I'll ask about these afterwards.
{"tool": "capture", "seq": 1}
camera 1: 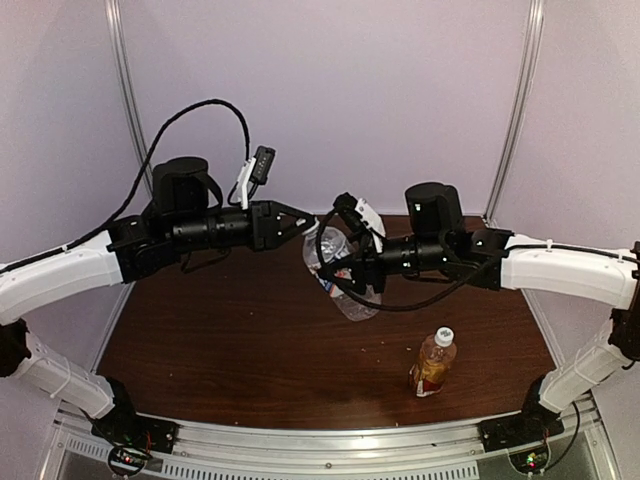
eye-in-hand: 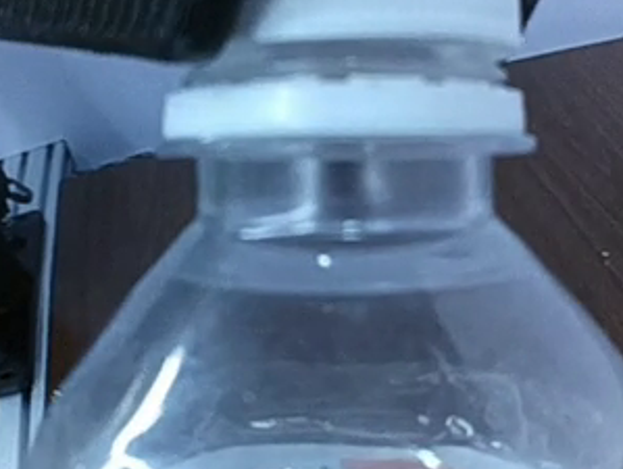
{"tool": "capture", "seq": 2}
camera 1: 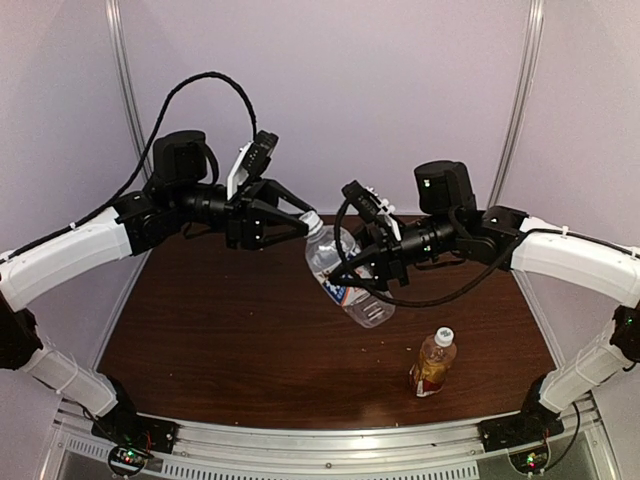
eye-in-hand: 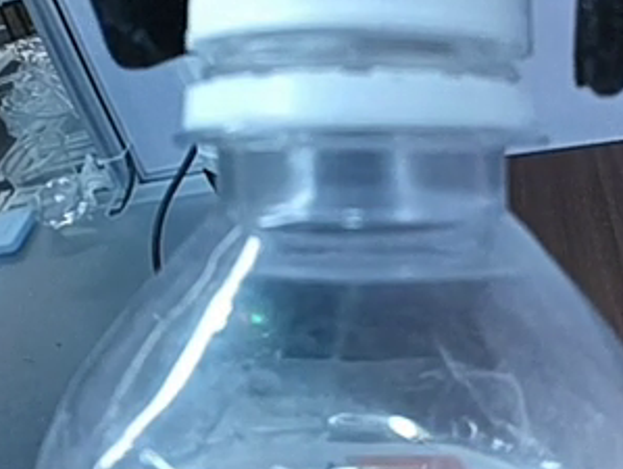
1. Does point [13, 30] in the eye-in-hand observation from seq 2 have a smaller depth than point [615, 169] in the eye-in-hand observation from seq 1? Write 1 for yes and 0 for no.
0
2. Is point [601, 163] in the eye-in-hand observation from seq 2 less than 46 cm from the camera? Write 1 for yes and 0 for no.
0
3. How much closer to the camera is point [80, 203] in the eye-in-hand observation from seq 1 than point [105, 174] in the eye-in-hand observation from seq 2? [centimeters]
19.4 cm.
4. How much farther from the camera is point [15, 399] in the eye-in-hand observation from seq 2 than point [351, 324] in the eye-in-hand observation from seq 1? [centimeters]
53.5 cm.
